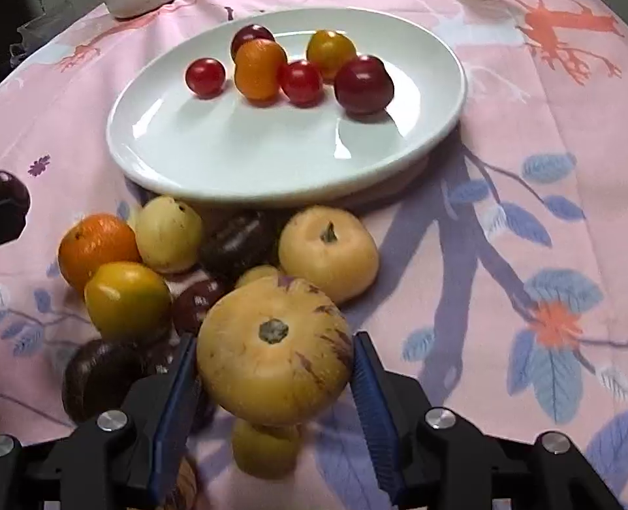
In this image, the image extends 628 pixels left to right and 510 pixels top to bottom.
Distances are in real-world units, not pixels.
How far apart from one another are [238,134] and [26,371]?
205 millimetres

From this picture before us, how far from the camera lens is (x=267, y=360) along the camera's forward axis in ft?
0.337

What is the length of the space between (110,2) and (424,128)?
583 mm

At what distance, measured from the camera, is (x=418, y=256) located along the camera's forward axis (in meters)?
0.197

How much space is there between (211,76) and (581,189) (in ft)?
0.908

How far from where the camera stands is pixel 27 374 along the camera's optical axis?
0.566 feet

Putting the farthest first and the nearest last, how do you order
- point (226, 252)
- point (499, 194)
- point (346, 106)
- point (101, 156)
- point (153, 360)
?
point (101, 156), point (346, 106), point (499, 194), point (226, 252), point (153, 360)

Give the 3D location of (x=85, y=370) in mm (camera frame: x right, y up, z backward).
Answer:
(-85, -45, -129)

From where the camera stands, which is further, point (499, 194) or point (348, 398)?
point (499, 194)

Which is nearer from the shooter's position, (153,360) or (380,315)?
(153,360)

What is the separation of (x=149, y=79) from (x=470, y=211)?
0.271 m

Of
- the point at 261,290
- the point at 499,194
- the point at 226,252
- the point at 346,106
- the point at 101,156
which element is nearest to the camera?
the point at 261,290

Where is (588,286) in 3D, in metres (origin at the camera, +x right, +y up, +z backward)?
(0.140, -0.017, -0.169)

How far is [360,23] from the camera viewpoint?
1.031 feet

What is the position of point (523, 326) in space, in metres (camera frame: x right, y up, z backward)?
(0.097, -0.033, -0.165)

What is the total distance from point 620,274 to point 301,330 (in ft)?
0.580

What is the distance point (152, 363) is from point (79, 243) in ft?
0.265

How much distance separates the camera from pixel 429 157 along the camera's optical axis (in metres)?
0.240

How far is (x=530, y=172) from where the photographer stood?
0.721 ft

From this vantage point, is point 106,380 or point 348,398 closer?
point 106,380

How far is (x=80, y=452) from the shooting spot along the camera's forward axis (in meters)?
0.060

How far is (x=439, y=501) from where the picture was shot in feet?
0.189

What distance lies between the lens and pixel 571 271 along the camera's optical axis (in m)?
0.176
